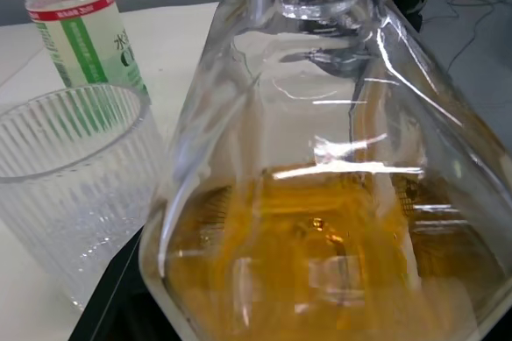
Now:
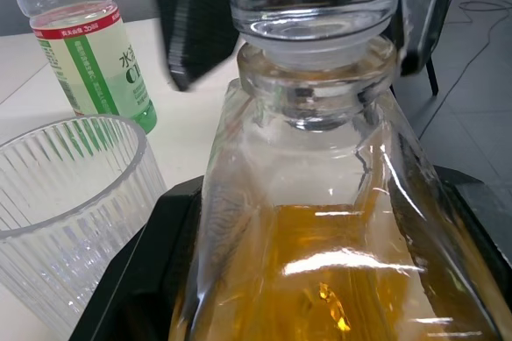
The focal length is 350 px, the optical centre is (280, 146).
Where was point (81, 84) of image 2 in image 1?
[77, 66]
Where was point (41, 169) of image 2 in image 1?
[46, 137]
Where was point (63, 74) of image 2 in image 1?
[59, 57]
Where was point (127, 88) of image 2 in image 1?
[122, 70]
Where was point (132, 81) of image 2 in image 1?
[127, 64]
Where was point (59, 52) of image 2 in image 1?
[55, 33]
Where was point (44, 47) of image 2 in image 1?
[40, 30]
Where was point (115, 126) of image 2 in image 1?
[116, 97]
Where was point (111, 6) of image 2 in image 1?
out of view
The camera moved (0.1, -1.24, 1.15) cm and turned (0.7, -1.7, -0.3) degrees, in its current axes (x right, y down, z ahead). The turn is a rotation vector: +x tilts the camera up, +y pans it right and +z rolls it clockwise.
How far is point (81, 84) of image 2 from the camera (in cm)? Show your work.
Same point in image 1: (77, 66)
Lens distortion: small
With the camera's turn undone = (77, 66) rotated by (-0.7, 1.7, 0.3) degrees = (92, 71)
Shift in y = 71 - 84 = -13 px
Pixels from centre = 71 - 146 = -75 px
Depth = (focal length * move down - pixels from centre * move ahead) / shift = (350 * (-1.24) - (-75) * 1.15) / (-13) = (-434 - (-86.25)) / (-13) = -347.75 / (-13) = 26.8 cm
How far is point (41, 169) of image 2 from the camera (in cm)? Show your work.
Same point in image 1: (46, 137)
Lens distortion: small
With the camera's turn undone = (46, 137) rotated by (-0.7, 1.7, 0.3) degrees = (61, 140)
Shift in y = 140 - 169 = -29 px
Pixels from centre = 140 - 146 = -6 px
Depth = (focal length * move down - pixels from centre * move ahead) / shift = (350 * (-1.24) - (-6) * 1.15) / (-29) = (-434 - (-6.9)) / (-29) = -427.1 / (-29) = 14.7 cm
